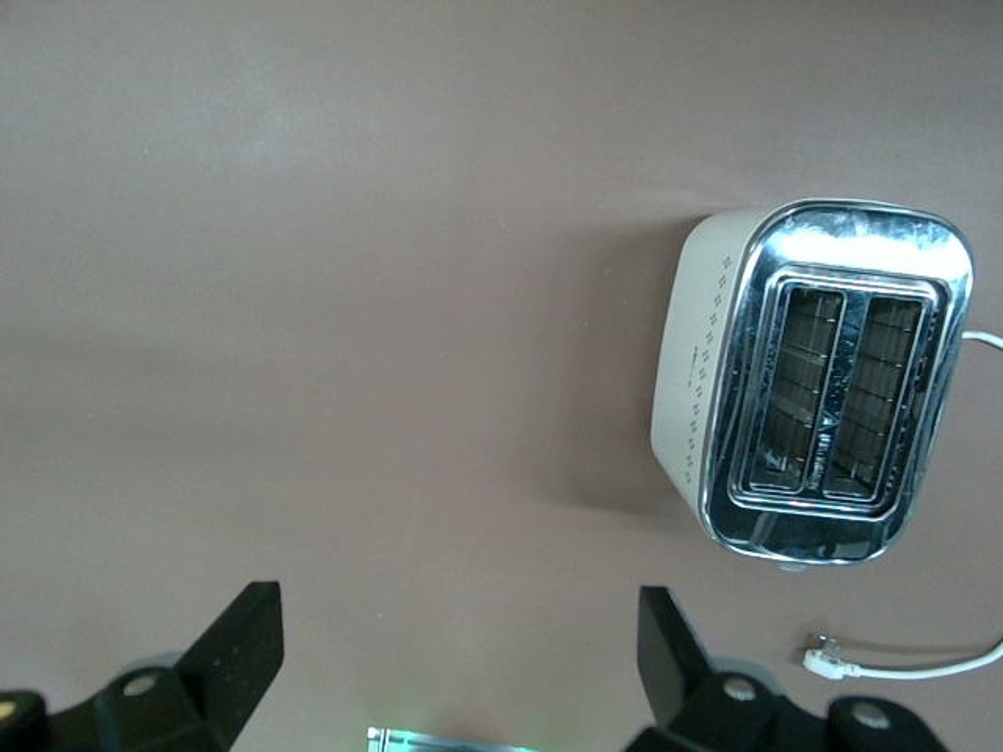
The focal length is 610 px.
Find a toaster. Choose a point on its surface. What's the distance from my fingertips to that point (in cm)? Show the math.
Where the fingertips would meet: at (465, 599), depth ≈ 16.4 cm
Toaster: at (817, 320), depth ≈ 41.8 cm
Ahead = object depth − fingertip depth = 41.8 − 16.4 = 25.4 cm
Right of the fingertips ≈ 22.7 cm
Down from the fingertips ≈ -10.0 cm
Straight-line distance = √(ahead² + right² + down²) = √(25.4² + 22.7² + (-10.0)²) = 35.5 cm
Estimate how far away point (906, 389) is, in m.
0.407
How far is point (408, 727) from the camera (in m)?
0.666
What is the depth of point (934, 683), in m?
0.647
